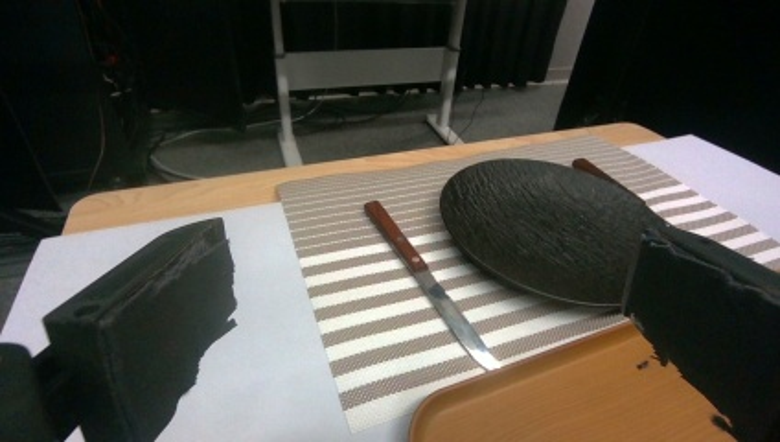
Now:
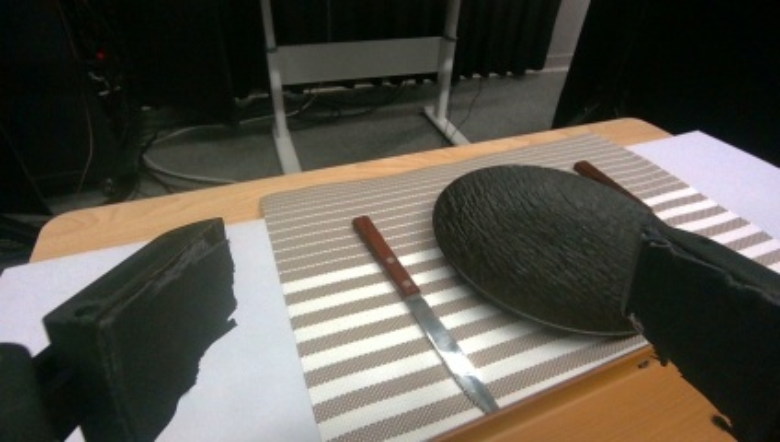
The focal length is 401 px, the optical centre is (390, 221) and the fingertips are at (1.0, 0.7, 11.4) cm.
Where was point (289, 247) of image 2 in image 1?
[305, 227]
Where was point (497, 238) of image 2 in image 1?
[500, 223]
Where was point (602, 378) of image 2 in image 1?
[598, 343]
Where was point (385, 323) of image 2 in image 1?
[395, 294]
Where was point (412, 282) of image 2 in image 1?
[421, 259]
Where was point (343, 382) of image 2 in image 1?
[357, 343]
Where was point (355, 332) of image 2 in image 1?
[368, 301]
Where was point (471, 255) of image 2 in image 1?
[476, 236]
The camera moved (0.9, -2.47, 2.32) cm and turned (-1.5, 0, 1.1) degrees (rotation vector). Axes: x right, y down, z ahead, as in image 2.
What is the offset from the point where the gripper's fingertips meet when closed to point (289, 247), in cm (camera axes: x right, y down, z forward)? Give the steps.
Match in image 1: (305, 227)
Lens distortion: small
Without the rotation = (305, 227) rotated by (1.5, 0, -1.1) degrees = (305, 218)
Shift in y = 218 - 247 = -29 px
Pixels from centre = 218 - 221 = -3 px
Depth = (focal length * move down - pixels from centre * move ahead) / shift = (401 * (-2.47) - (-3) * 2.32) / (-29) = (-990.47 - (-6.96)) / (-29) = -983.51 / (-29) = 33.9 cm
Right of the camera = (x - centre x) * depth / focal length = (289 - 390) * 33.9 / 401 = -8.5 cm
Down from the camera = (y - centre y) * depth / focal length = (247 - 221) * 33.9 / 401 = 2.2 cm
Offset = (right, down, depth) - fingertips = (-8.5, 2.2, 33.9) - (1.0, 0.7, 11.4) = (-9.5, 1.5, 22.5) cm
Between the fingers? no
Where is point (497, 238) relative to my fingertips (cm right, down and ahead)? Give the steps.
Match in image 1: (500, 223)
Lens distortion: small
Without the rotation = (500, 223) rotated by (1.5, 0, -1.1) degrees = (500, 210)
Shift in y = 210 - 238 = -28 px
Pixels from centre = 210 - 221 = -11 px
Depth = (focal length * move down - pixels from centre * move ahead) / shift = (401 * (-2.47) - (-11) * 2.32) / (-28) = (-990.47 - (-25.52)) / (-28) = -964.95 / (-28) = 34.5 cm
Right of the camera = (x - centre x) * depth / focal length = (497 - 390) * 34.5 / 401 = 9.2 cm
Down from the camera = (y - centre y) * depth / focal length = (238 - 221) * 34.5 / 401 = 1.5 cm
Offset = (right, down, depth) - fingertips = (9.2, 1.5, 34.5) - (1.0, 0.7, 11.4) = (8.2, 0.8, 23.1) cm
Between the fingers? no
